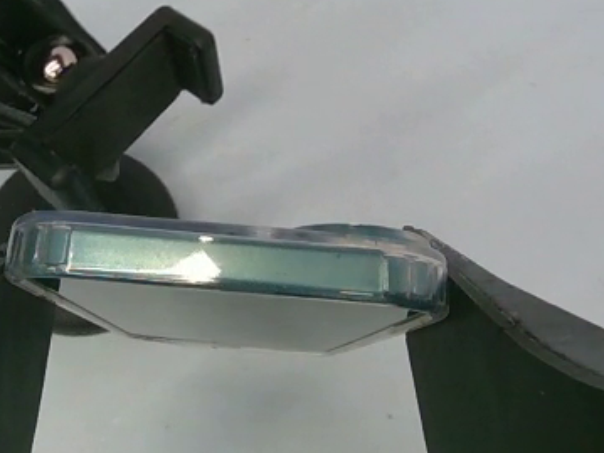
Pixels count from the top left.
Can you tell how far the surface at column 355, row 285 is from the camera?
10.2 cm
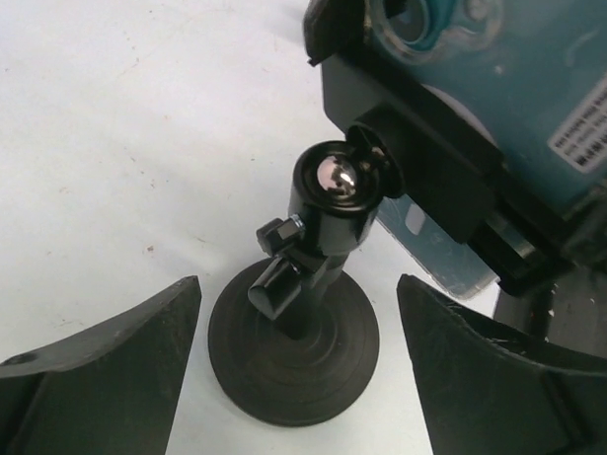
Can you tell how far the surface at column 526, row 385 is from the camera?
6.3 cm
